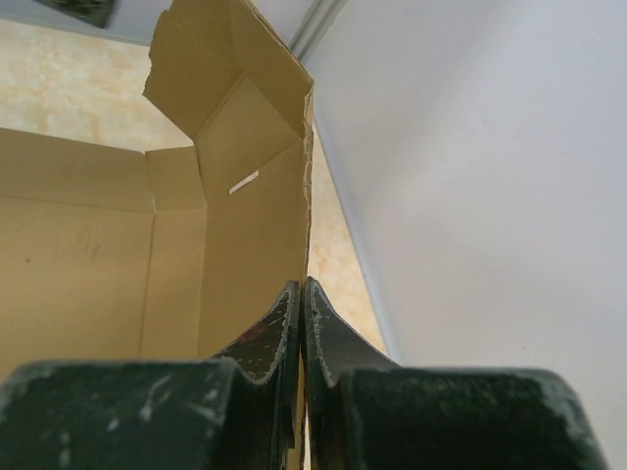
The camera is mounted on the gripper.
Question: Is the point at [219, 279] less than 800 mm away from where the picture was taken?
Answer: yes

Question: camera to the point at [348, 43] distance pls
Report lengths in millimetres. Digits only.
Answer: 583

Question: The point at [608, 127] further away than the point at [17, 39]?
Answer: no

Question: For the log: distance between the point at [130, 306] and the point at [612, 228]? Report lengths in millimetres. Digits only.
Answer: 430

